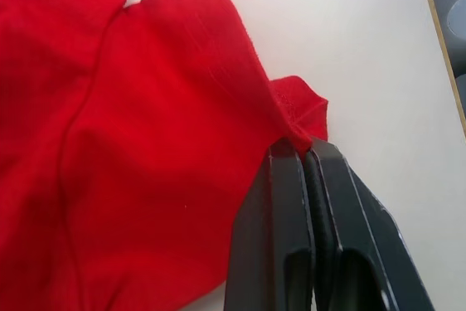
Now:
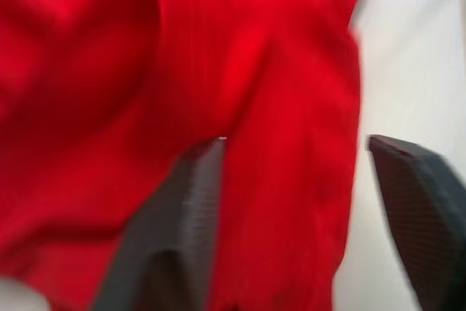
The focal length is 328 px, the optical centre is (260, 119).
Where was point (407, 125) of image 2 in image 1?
[383, 113]
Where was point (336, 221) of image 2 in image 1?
hidden
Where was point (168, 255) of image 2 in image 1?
on the gripper
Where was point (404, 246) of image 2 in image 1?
on the gripper
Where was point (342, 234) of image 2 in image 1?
hidden
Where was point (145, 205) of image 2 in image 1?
on the gripper
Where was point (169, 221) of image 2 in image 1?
on the gripper
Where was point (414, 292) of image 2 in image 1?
on the gripper
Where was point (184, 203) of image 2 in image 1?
on the gripper
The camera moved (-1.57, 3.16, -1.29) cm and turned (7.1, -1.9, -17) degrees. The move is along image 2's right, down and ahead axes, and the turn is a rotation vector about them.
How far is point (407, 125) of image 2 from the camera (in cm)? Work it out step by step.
In image 1: (383, 113)
Lens distortion: small
Without the rotation = (383, 113) rotated by (-7.1, 1.9, 17) degrees = (387, 192)
Parallax in y = 192 − 125 = 67 px
Pixels from centre = 192 − 119 = 73 px
Depth = (focal length × move down − pixels from centre × move ahead) ÷ parallax = (328 × 3.16 − 73 × (-1.29)) ÷ 67 = (1036.48 − (-94.17)) ÷ 67 = 1130.65 ÷ 67 = 16.9 cm
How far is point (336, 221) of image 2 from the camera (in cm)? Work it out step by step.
In image 1: hidden, so can't triangulate
Estimated depth ≈ 10.7 cm
